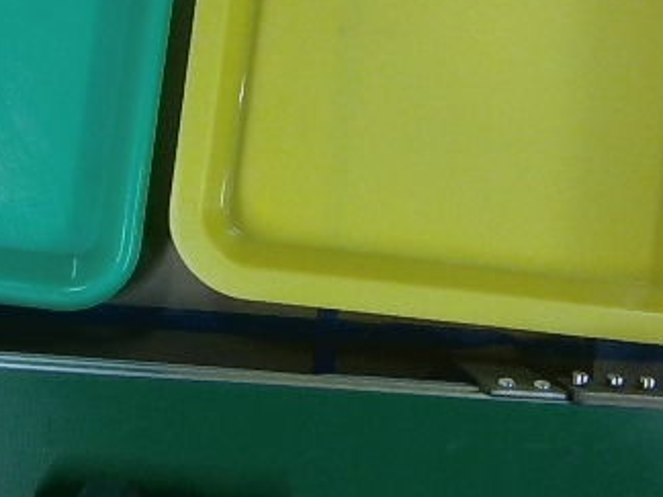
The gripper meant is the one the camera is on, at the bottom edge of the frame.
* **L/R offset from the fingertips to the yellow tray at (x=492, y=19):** Right: 5.3 cm
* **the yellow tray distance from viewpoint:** 44.6 cm
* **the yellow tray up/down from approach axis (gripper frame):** Up: 8.8 cm
